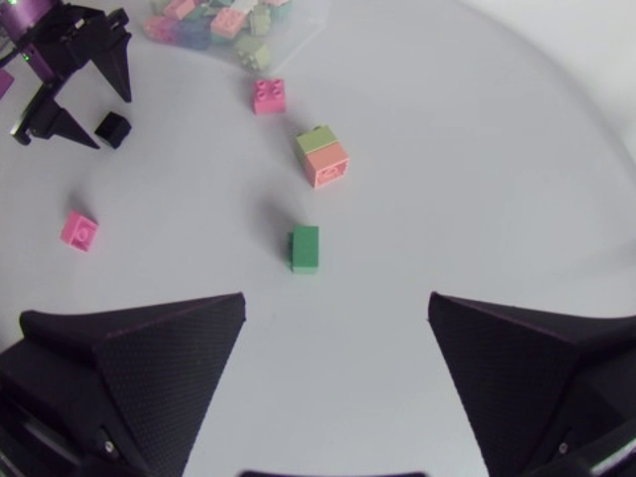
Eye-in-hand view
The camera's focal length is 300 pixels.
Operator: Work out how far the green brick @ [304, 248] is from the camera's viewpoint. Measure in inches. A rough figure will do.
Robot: roughly 9 inches
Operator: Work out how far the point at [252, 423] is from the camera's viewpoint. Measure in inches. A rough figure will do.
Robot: roughly 8 inches
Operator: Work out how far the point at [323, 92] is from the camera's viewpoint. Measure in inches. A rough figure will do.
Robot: roughly 12 inches
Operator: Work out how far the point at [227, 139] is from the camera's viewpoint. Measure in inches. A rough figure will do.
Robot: roughly 11 inches
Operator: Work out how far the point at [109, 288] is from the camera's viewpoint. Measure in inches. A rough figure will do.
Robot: roughly 9 inches
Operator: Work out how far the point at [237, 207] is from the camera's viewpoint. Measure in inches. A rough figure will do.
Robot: roughly 10 inches
